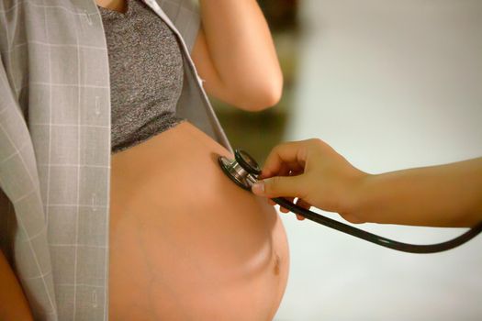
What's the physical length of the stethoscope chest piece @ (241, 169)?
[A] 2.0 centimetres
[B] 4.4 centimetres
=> B
